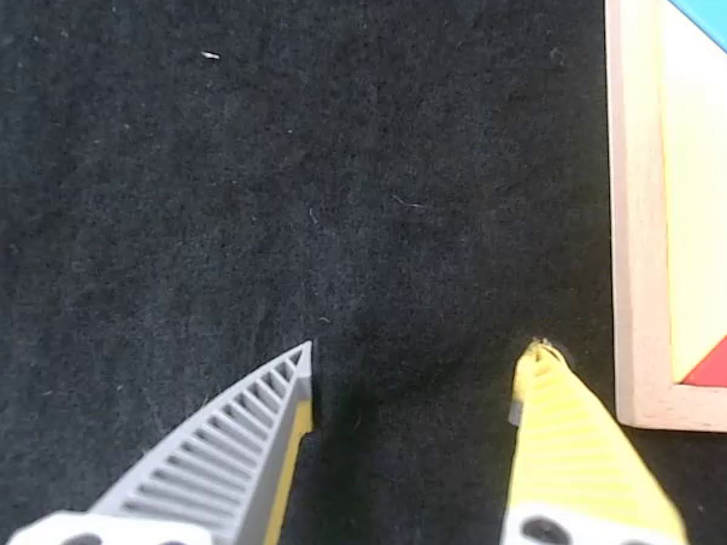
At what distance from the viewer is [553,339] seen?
5.33 inches

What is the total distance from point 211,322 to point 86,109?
65mm

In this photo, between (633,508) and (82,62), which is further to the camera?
(82,62)

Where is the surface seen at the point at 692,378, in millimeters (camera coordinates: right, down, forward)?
(78, 25, 133)

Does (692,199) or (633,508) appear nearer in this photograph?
(633,508)

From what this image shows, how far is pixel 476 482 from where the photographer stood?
132mm

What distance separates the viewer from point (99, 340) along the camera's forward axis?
0.442 feet

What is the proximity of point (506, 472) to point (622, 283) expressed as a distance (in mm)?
53

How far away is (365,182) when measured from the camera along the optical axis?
5.47 inches

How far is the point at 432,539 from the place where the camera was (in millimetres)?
131

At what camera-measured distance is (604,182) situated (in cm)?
13.9

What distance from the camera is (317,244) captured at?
0.137 metres

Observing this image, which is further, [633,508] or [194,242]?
[194,242]

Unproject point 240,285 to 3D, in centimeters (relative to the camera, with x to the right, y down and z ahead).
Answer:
(-3.1, 0.3, 13.6)

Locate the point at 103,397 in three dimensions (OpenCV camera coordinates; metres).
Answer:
(-0.064, 0.031, 0.134)

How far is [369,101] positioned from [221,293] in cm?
6.2

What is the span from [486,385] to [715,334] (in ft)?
0.182

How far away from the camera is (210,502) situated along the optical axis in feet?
0.258

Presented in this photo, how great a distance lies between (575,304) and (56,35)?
151 mm

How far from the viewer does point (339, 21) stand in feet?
0.470

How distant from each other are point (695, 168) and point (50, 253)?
0.535ft
